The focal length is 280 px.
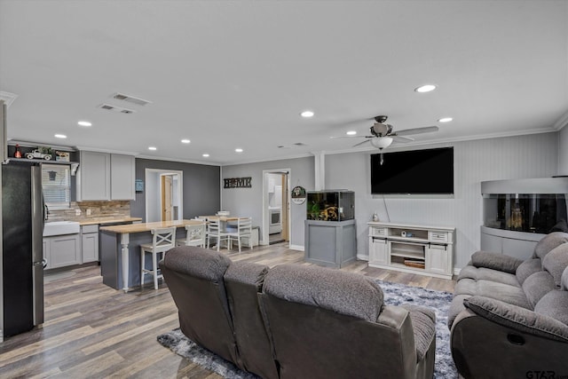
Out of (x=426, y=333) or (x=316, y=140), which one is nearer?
(x=426, y=333)

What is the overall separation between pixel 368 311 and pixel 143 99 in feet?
8.98

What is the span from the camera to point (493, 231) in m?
4.22

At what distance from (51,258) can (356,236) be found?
5.72m

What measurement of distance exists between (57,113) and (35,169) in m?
0.69

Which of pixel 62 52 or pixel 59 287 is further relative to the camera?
pixel 59 287

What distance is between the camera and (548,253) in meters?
2.65

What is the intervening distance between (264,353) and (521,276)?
8.96 feet

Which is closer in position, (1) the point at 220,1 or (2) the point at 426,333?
(1) the point at 220,1

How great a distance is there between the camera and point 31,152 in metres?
5.15

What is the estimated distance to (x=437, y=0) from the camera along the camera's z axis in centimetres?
139

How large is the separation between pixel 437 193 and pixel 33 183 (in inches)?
226

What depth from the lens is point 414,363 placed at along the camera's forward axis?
1.44m

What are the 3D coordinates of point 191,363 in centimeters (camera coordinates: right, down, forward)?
(-78, 146, 237)

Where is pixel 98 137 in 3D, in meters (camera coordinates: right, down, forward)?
(-3.02, -0.85, 4.62)

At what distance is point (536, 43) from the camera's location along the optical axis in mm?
1789

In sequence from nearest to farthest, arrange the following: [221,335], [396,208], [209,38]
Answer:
[209,38]
[221,335]
[396,208]

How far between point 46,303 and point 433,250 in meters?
5.70

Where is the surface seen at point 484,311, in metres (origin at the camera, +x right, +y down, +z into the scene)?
(1.22, 0.74, 1.73)

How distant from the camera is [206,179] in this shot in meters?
8.23

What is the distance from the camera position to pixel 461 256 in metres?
4.90

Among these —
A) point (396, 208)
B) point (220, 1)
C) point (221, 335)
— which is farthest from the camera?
point (396, 208)

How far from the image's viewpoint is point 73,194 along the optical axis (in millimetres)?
5723
